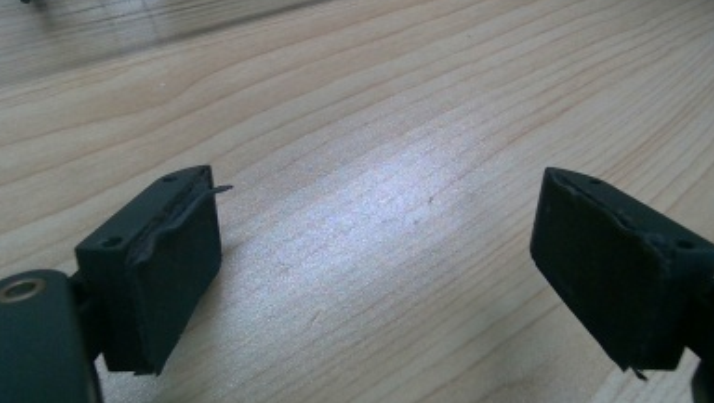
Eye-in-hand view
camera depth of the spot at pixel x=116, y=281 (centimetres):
6
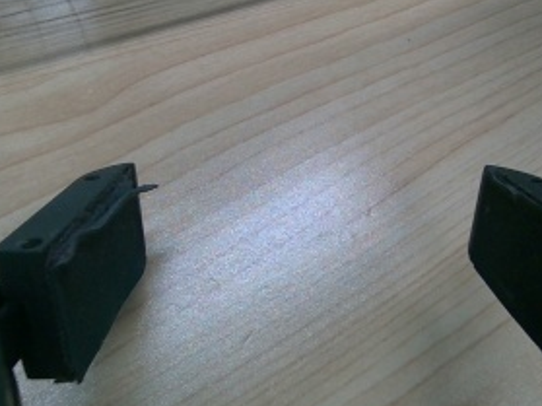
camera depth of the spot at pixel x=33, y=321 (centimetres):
7
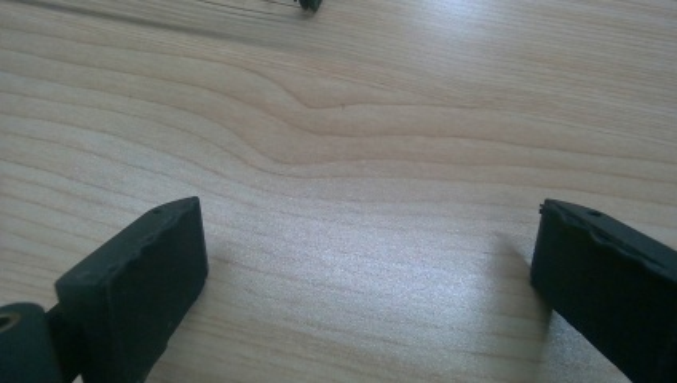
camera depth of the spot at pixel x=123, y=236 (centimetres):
7
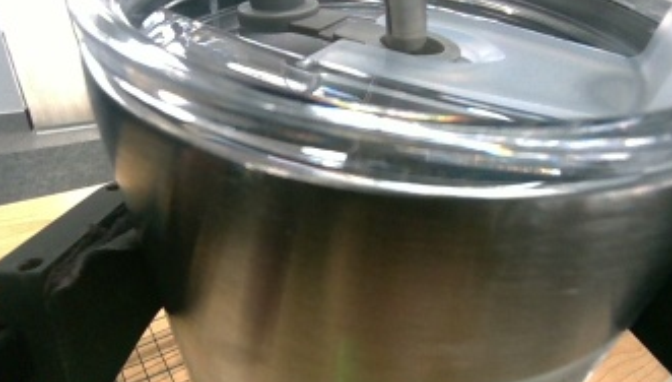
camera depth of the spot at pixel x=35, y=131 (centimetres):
158
